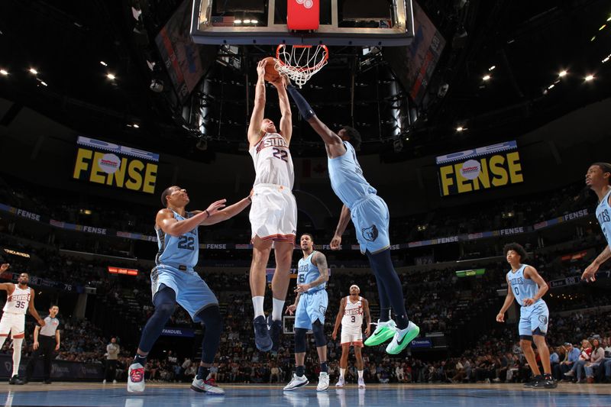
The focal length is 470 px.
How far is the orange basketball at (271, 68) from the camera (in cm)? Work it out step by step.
Endpoints: (272, 57), (271, 82)
Physical size ≈ 30.9 cm
Apparent size = √((272 - 271)² + (82 - 57)²) = 25 px
Distance from the camera = focal length × physical size / apparent size = 470 × 30.9 / 25 = 580.9 cm
